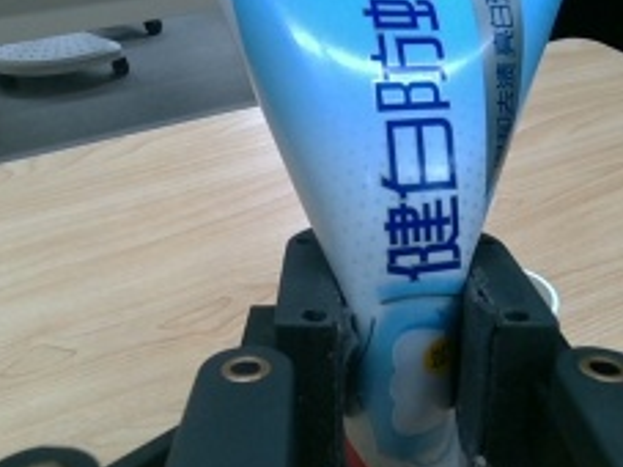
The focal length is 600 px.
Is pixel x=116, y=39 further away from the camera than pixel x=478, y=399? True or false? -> true
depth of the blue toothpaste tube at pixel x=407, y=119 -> 8.1 centimetres
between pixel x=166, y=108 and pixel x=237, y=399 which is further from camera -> pixel x=166, y=108
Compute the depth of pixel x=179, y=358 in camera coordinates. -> 26.6 centimetres
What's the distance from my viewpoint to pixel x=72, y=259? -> 32.0 centimetres
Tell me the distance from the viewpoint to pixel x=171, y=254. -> 32.2 centimetres
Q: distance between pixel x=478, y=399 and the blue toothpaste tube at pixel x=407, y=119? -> 3.9 centimetres
